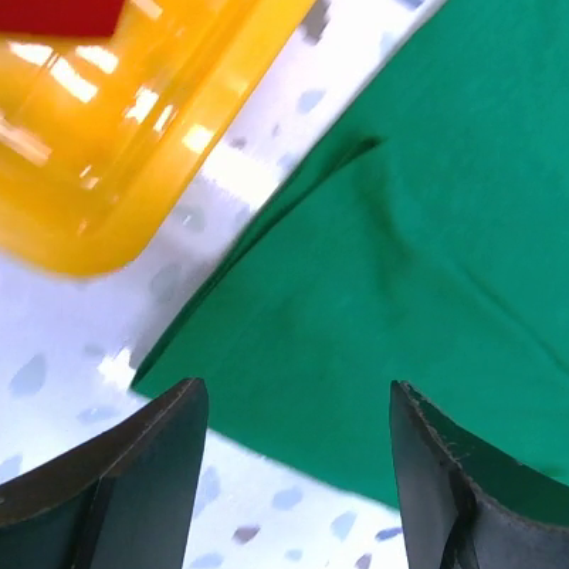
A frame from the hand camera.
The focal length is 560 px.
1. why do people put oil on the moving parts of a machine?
oil cuts down friction so the parts move smoothly and wear out more slowly.
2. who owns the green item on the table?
i can't tell from the photo who owns it.
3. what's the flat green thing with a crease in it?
a green cloth
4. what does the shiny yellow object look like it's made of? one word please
plastic
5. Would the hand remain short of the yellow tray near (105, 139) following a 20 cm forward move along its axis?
nope
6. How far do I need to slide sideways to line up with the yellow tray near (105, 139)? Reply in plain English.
The horizontal offset in the image from the tool tip to the yellow tray near (105, 139) is 6.4 cm left.
